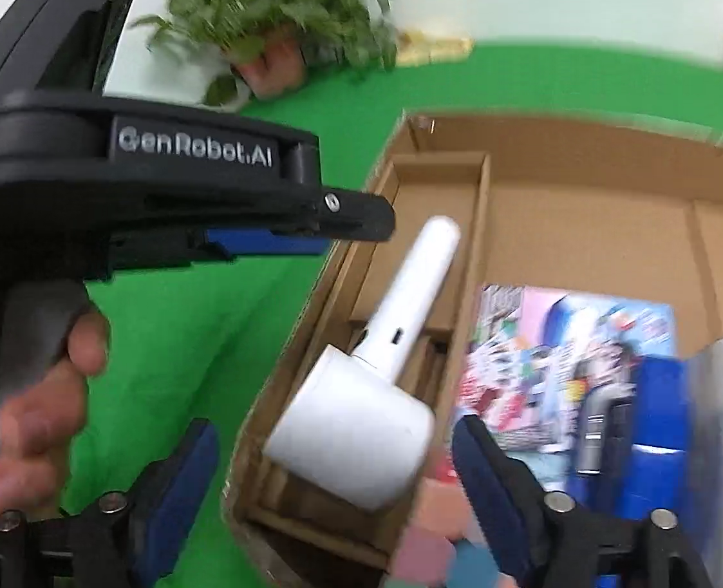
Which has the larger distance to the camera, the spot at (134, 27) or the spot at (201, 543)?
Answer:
The spot at (134, 27)
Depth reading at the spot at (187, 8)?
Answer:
52 centimetres
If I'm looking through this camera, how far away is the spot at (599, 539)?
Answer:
6 centimetres
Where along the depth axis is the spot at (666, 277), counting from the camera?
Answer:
21 centimetres
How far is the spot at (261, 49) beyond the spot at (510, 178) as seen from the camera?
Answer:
31 centimetres
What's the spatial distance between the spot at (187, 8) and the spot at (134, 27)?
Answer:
11 centimetres
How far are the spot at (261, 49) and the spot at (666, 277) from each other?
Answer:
70 centimetres
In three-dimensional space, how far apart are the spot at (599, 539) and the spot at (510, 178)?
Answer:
28 centimetres
